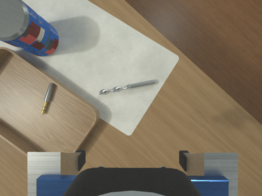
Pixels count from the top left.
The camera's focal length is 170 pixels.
[request] how far is the can at (26, 29) from the plug at (47, 96) in real life
A. 9.5 cm
B. 14.1 cm
C. 21.0 cm
D. 31.3 cm
[reply] B
[request] how far is it the tray at (29, 105) to the spot at pixel (163, 90)
A. 29.6 cm
B. 7.2 cm
C. 14.6 cm
D. 3.6 cm
[reply] A
[request] What is the true 3D distance from the spot at pixel (106, 62) to the spot at pixel (86, 112)?
A. 11.8 cm
B. 1.9 cm
C. 6.4 cm
D. 3.5 cm
[reply] A
[request] which one is more distant the can at (26, 29) or the plug at (47, 96)
A. the can
B. the plug
[reply] B
